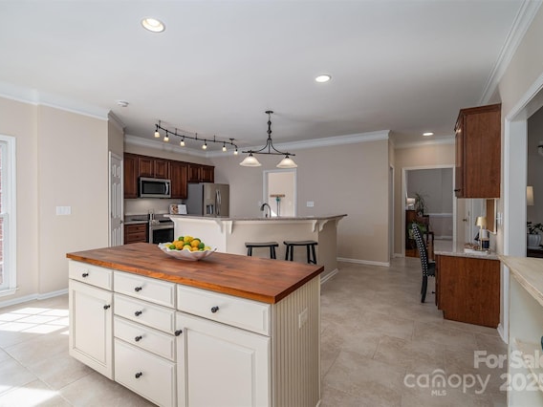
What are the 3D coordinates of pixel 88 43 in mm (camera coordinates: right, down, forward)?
(-1594, -1394, 2442)

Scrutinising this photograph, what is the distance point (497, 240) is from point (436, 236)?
7.07m

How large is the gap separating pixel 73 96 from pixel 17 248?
2.04 metres

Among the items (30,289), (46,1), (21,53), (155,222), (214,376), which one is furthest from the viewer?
(155,222)

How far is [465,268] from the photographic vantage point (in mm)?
3060

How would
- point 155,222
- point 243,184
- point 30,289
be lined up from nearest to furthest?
point 30,289
point 155,222
point 243,184

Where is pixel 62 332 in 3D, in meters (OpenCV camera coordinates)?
(-2.07, 1.27, 2.78)

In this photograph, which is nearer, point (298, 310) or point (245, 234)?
point (298, 310)

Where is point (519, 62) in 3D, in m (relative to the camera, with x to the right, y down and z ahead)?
(2.00, -1.14, 2.32)

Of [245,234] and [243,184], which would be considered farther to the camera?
[243,184]

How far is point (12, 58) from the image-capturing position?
2732 millimetres

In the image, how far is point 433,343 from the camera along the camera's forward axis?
104 inches

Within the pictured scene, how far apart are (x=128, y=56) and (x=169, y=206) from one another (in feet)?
15.0

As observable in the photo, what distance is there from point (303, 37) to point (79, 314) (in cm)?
281

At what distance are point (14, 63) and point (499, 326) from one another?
5547 mm

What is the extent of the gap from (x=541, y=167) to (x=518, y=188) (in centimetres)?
242

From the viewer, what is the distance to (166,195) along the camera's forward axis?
21.2 ft

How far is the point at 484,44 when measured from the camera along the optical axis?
252cm

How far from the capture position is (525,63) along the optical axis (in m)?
2.18

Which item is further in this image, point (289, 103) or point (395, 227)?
point (395, 227)

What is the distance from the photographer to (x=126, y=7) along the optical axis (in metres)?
1.99

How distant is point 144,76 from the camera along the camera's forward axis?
3.10 meters

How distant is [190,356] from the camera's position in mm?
1527
